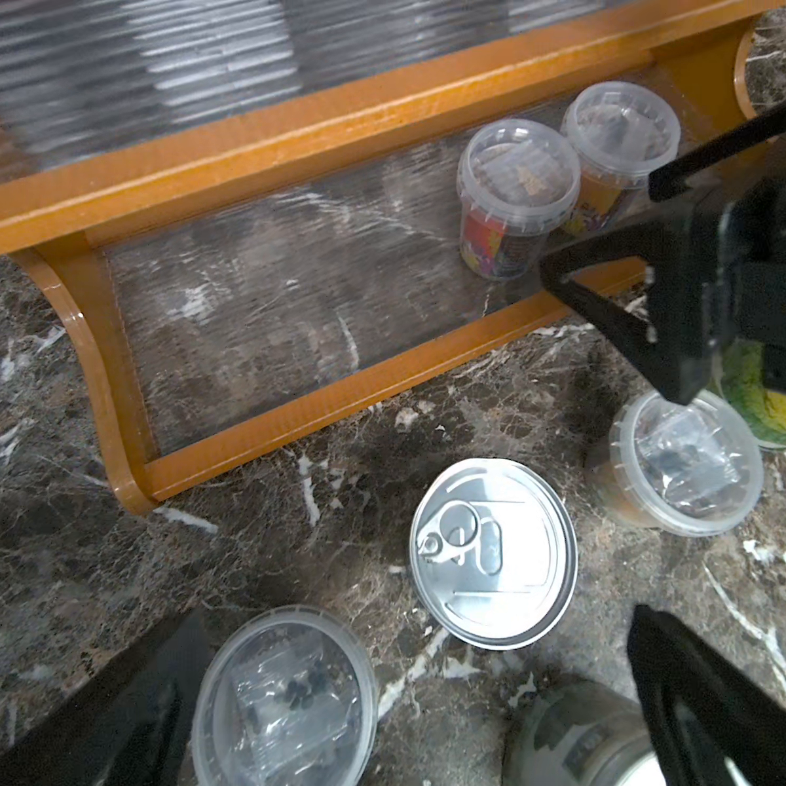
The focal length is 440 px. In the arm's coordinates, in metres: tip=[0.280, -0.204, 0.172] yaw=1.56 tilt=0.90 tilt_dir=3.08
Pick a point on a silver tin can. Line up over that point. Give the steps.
Silver tin can: at (494, 552)
Spot straight below the gripper: (401, 610)
Offset right in the picture ~ 0.040 m
Offset up in the picture ~ 0.022 m
Picture right, in the arm's axes = (cos(yaw), sin(yaw)) = (cos(1.56), sin(1.56)) = (0.011, 1.000)
Picture up, in the arm's axes = (-sin(yaw), cos(yaw)) = (-1.000, 0.011)
Move = offset right * picture right + offset up * picture up = 0.040 * (0.011, 1.000) + 0.022 * (-1.000, 0.011) = (-0.022, 0.040) m
Target = tip + move = (0.280, -0.204) + (-0.022, 0.040) = (0.258, -0.164) m
Distance to move = sqrt((-0.022)**2 + 0.040**2) = 0.046 m
Lined up already (within 0.02 m)? 0.046 >= 0.02, so no
